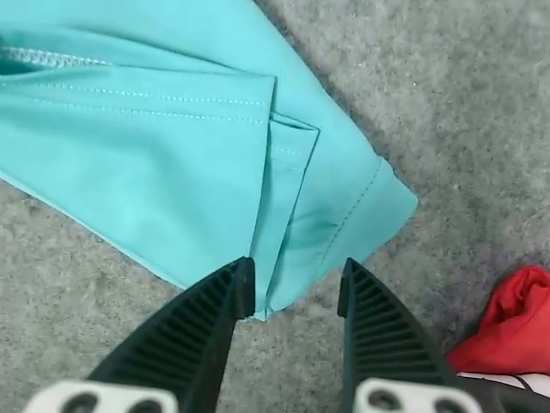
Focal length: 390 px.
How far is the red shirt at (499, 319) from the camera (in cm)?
19.7
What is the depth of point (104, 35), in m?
0.160
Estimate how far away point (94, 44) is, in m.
0.161
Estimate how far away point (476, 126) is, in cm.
19.1
